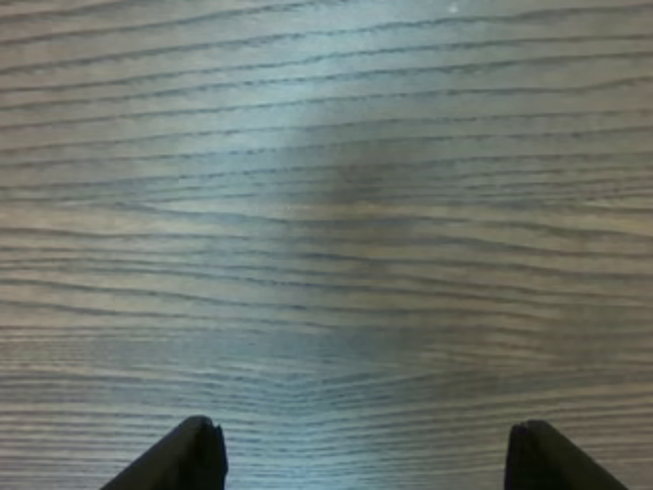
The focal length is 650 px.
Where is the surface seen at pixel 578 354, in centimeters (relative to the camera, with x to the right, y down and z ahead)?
(10.8, 4.7, 27.1)

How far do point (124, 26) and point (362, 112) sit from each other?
0.322 ft

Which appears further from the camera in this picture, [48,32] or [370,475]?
[370,475]

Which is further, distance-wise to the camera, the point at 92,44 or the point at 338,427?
the point at 338,427

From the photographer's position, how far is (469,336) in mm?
271

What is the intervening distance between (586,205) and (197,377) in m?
0.177

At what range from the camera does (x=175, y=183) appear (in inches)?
10.30

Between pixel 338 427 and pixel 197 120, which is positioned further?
pixel 338 427

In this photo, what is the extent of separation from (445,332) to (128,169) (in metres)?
0.146

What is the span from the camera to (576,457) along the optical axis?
3.07 inches

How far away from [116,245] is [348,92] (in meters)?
0.112

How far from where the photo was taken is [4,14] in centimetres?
25.1

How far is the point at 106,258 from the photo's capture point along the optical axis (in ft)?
0.880

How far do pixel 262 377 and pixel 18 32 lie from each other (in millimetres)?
168

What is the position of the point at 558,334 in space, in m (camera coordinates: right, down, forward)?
(0.099, 0.038, 0.270)

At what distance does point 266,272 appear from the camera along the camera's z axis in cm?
26.8

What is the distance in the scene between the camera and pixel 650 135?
0.253m

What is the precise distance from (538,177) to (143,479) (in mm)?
219

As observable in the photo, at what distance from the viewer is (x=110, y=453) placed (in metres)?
0.284

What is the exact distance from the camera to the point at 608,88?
250mm

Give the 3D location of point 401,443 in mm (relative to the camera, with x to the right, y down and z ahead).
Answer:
(33, 86, 281)
